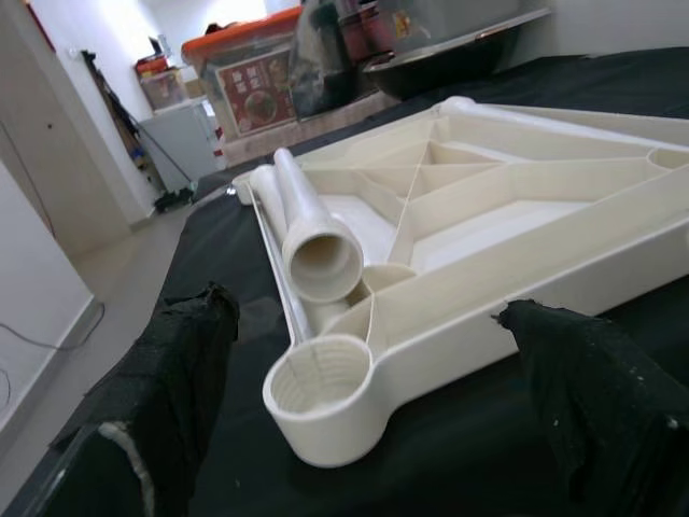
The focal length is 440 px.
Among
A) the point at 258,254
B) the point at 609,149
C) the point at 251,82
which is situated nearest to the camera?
the point at 609,149

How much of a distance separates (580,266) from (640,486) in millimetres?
187

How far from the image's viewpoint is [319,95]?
4.119 feet

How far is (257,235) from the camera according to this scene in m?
0.52

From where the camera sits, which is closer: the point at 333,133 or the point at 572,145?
the point at 572,145

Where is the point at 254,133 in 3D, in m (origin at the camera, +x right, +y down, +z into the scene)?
(-0.281, -0.374, 1.297)

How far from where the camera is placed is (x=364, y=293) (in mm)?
287

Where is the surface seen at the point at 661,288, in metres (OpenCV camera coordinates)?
(0.176, 0.017, 0.245)

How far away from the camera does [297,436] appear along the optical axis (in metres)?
0.21

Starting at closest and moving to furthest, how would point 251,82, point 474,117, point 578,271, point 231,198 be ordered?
point 578,271 → point 474,117 → point 231,198 → point 251,82

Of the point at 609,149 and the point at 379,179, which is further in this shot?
the point at 379,179

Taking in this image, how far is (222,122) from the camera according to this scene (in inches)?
50.45

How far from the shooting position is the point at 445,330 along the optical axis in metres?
0.22

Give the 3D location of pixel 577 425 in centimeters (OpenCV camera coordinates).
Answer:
(4.0, 3.0, 7.7)

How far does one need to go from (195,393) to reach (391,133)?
2.020 ft

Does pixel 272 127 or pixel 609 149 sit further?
pixel 272 127

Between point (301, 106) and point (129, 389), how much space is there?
1.29 m

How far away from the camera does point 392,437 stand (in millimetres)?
219

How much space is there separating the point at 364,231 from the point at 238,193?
0.32 m

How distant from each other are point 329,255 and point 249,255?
222 millimetres

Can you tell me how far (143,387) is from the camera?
6.3cm

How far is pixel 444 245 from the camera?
0.36m

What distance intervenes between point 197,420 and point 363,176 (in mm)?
455
